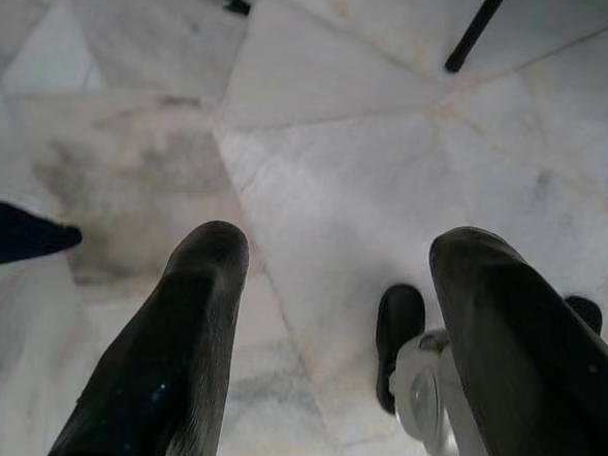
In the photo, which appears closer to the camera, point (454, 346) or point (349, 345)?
point (454, 346)

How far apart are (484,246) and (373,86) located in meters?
0.62

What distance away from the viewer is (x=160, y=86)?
27.32 inches

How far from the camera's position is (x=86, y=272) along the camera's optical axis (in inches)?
27.96

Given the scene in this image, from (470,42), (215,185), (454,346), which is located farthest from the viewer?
(215,185)

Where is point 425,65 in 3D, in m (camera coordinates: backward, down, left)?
(-0.650, -0.254, -0.190)

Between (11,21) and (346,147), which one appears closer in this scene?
(346,147)

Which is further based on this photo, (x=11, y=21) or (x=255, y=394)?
(x=11, y=21)

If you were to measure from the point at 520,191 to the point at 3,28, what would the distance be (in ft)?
3.06

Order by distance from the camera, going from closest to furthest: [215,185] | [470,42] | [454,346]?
[454,346] → [470,42] → [215,185]

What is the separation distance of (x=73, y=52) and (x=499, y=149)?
2.372 ft

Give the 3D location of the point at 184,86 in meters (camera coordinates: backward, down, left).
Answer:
(-0.689, -0.233, 0.196)

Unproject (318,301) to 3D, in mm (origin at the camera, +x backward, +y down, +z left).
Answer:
(-657, 116, -23)

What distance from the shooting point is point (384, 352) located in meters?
0.60

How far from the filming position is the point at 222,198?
68.0cm

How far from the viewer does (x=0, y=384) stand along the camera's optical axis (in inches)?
28.95

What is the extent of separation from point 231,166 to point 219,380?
62.4 cm

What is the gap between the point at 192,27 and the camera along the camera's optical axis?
27.13 inches

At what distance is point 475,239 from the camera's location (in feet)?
0.30

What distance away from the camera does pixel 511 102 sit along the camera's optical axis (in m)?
0.64

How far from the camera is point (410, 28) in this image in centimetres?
65.4

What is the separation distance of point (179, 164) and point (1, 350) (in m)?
0.45

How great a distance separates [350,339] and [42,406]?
545 millimetres
